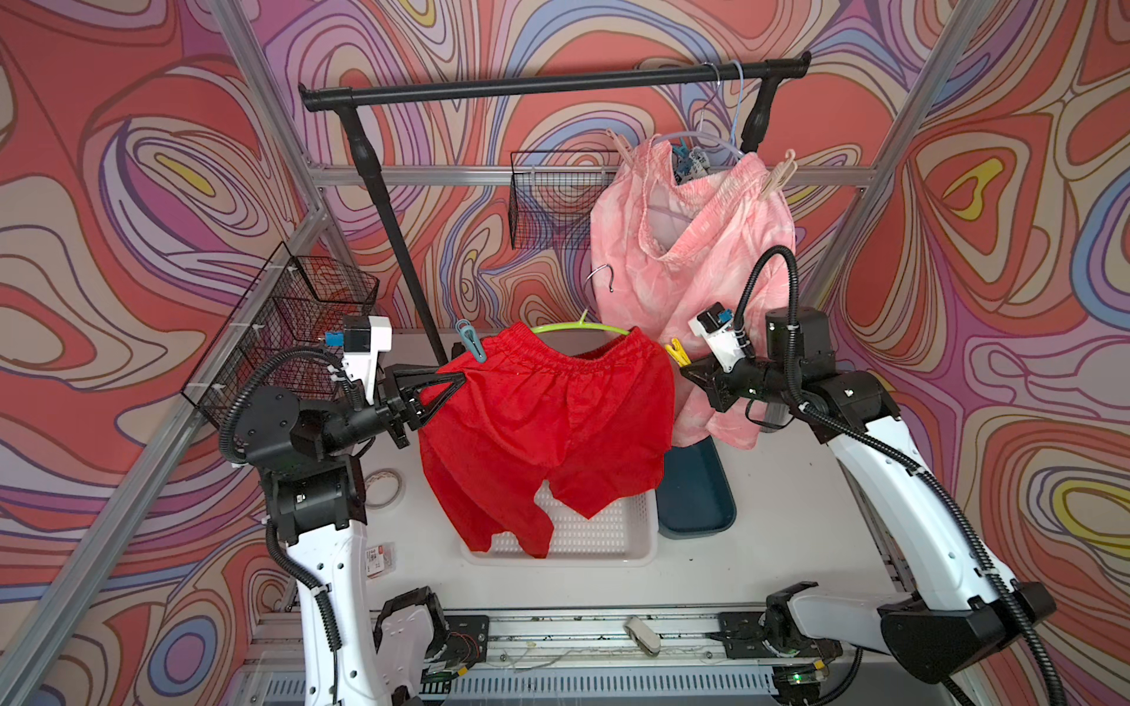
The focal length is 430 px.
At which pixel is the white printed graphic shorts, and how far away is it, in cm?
(694, 165), 75.7 cm
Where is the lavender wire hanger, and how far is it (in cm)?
(719, 67), 57.1 cm
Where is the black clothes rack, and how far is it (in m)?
(767, 72), 0.584 m
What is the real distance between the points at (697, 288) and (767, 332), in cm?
13.3
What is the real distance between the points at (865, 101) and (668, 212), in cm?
45.5
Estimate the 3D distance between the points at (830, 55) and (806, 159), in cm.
18.6
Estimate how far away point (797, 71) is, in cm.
58.6
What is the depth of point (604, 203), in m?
0.790
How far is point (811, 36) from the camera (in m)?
0.756
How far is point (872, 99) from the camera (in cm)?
81.9
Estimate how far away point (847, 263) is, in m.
1.039
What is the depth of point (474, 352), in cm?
51.7
